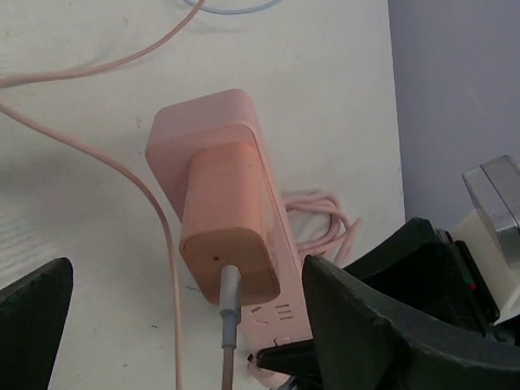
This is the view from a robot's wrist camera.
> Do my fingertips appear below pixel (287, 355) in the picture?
Nope.
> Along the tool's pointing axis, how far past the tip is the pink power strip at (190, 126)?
1.7 inches in the pointing direction.
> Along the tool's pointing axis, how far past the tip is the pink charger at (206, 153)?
1.3 inches in the pointing direction.
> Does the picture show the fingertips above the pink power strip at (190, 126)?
Nope.
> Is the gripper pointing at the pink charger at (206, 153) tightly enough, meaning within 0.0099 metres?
Nope.
